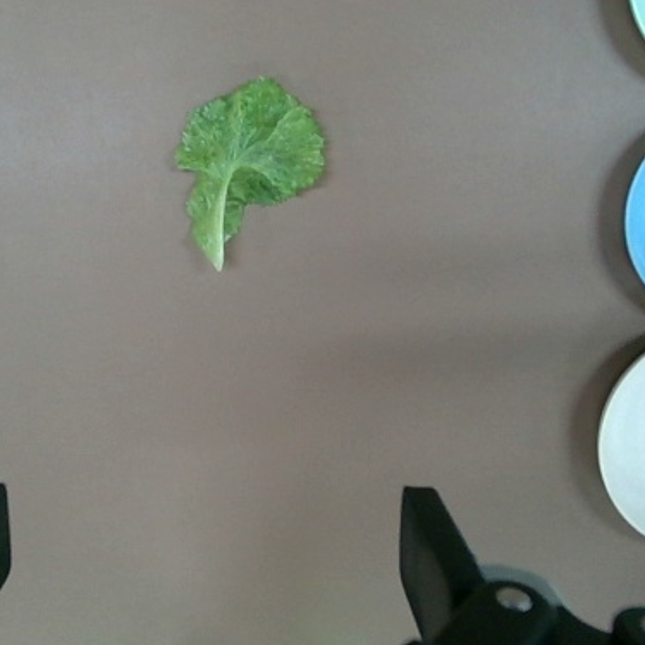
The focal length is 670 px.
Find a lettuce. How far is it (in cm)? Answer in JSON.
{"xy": [253, 143], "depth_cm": 59.5}
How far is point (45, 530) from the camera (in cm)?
66.3
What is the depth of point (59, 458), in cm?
65.3
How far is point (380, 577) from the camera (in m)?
0.666
